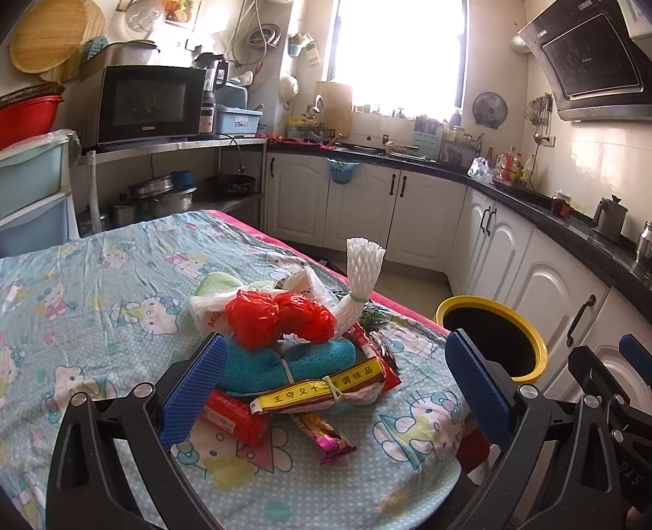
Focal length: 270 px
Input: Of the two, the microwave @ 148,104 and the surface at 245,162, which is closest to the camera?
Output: The microwave @ 148,104.
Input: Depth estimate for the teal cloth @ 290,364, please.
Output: About 9.8 inches.
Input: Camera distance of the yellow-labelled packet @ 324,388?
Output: About 8.7 inches.
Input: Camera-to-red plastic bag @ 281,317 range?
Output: About 10.1 inches.
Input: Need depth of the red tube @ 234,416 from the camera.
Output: About 7.5 inches.
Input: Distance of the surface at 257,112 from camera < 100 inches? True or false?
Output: True.
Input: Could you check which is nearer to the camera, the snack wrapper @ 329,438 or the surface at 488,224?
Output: The snack wrapper @ 329,438.
